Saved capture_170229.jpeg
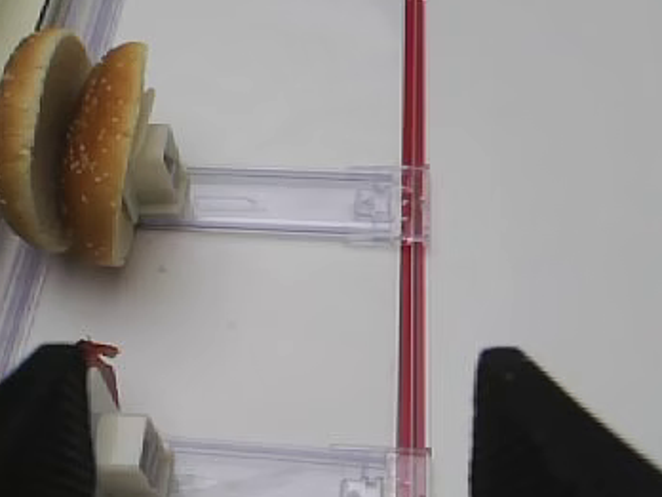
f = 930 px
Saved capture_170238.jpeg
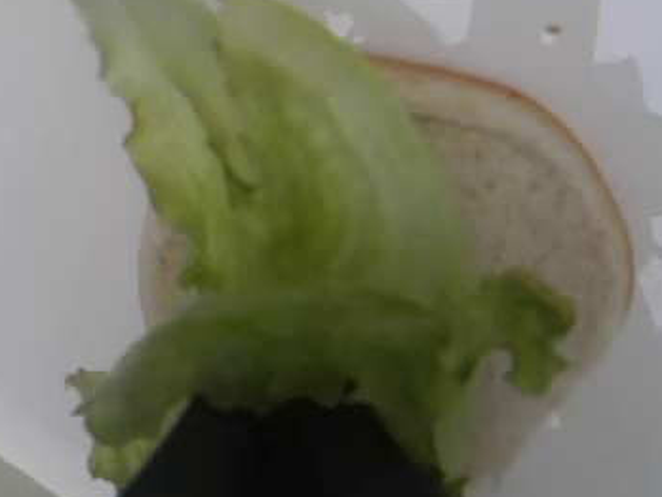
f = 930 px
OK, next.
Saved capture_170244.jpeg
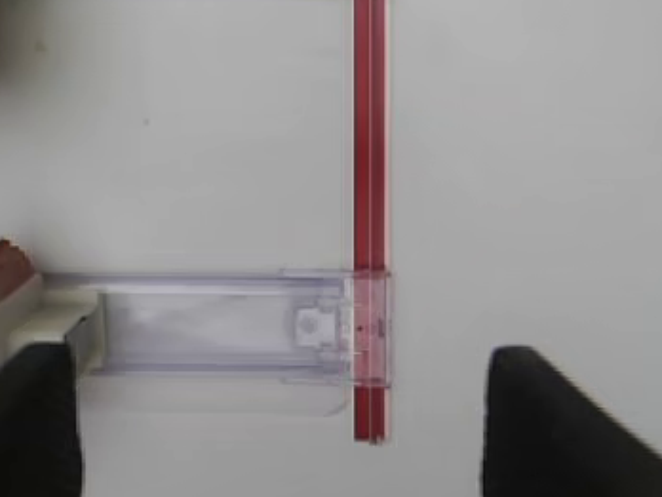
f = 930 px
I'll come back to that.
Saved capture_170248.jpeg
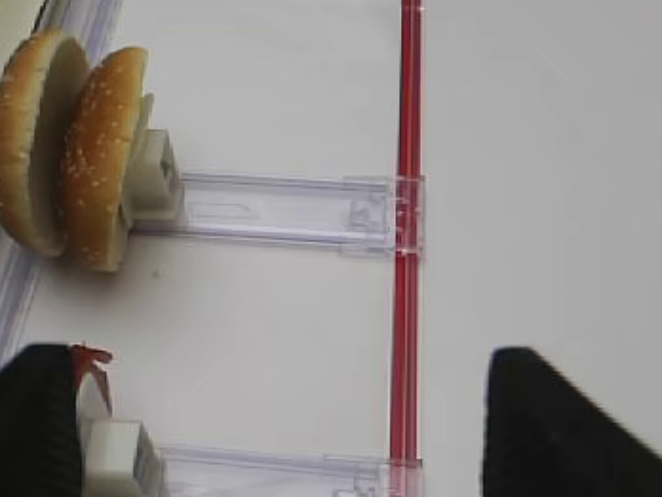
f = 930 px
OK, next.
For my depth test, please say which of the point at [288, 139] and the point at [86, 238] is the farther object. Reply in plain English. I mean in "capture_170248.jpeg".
The point at [288, 139], by depth.
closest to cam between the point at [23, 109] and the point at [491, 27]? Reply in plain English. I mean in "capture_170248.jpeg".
The nearer one is the point at [23, 109].
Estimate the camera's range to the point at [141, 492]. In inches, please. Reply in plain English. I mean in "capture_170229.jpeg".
The point at [141, 492] sits about 4 in away.
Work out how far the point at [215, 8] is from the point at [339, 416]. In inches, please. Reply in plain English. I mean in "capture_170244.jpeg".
6 in or so.
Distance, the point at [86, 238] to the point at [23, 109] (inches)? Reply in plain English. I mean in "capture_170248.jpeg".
I'd say 2 in.
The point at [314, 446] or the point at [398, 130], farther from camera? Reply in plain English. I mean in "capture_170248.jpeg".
It's the point at [398, 130].
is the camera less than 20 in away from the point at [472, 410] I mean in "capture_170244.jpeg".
Yes
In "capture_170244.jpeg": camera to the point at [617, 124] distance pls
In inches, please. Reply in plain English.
That's 12 in.
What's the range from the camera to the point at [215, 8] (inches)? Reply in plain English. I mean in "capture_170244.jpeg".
The depth is 11 in.
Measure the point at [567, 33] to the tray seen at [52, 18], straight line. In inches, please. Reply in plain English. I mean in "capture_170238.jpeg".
4 in
